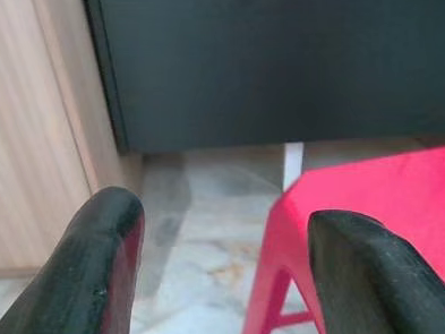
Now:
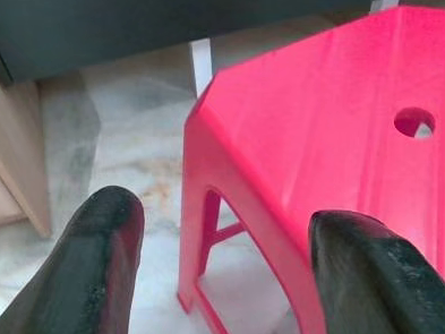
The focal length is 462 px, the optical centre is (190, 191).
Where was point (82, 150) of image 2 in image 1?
[170, 220]
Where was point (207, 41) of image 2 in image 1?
[301, 145]
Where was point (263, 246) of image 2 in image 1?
[319, 321]
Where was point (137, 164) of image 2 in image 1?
[217, 243]
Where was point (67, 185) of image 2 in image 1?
[152, 248]
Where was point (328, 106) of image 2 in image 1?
[395, 215]
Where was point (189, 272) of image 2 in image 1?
out of view
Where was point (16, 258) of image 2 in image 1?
hidden
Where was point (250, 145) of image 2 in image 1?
hidden
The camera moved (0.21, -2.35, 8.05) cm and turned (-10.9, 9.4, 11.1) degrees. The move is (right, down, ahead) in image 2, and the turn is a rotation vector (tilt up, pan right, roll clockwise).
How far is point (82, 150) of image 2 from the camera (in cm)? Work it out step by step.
Same point in image 1: (170, 220)
Lens distortion: small
Without the rotation = (170, 220) rotated by (10.9, -9.4, -11.1) degrees = (90, 143)
Disparity in x = 90 - 82 = 8 px, too small to triangulate
Depth ~ 97.3 cm
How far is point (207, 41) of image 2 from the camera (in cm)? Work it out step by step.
Same point in image 1: (301, 145)
Lens distortion: small
Without the rotation = (301, 145) rotated by (10.9, -9.4, -11.1) degrees = (207, 42)
Disparity in y = 42 - 41 = 1 px, too small to triangulate
Depth ~ 91.5 cm
